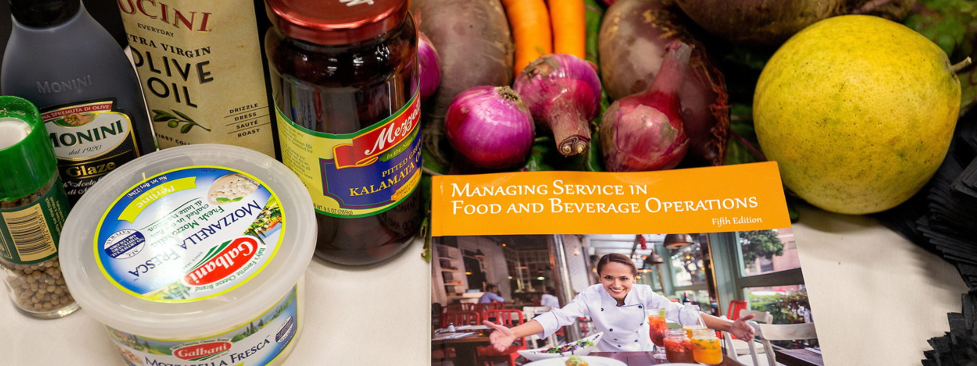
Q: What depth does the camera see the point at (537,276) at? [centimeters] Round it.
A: 45 centimeters
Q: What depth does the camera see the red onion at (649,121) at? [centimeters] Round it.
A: 48 centimeters
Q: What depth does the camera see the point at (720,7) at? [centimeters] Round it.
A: 49 centimeters
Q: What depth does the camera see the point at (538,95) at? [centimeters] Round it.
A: 50 centimeters
